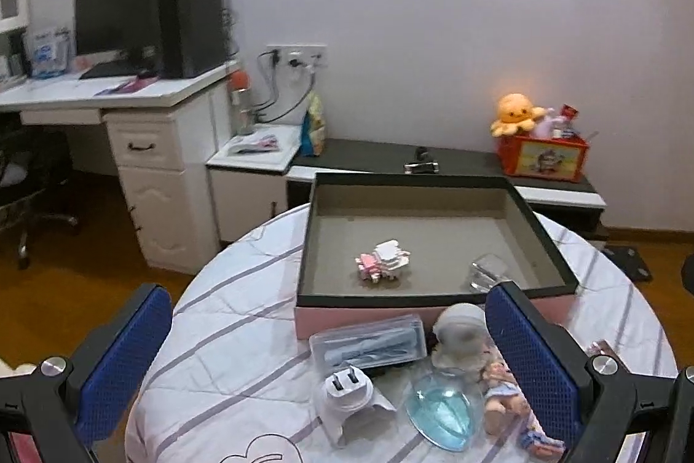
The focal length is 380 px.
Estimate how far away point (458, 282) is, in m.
0.395
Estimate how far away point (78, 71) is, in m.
1.631
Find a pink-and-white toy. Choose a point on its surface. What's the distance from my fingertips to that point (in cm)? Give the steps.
Where the fingertips would meet: at (324, 274), depth: about 13.1 cm
Pink-and-white toy: at (387, 260), depth: about 39.3 cm
Ahead = object depth - fingertip depth = 39.3 - 13.1 = 26.2 cm
Right of the fingertips: about 6.6 cm
Down from the fingertips: about 5.6 cm
Distance = sqrt(ahead^2 + right^2 + down^2) = sqrt(26.2^2 + 6.6^2 + 5.6^2) = 27.6 cm
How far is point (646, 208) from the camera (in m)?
1.408
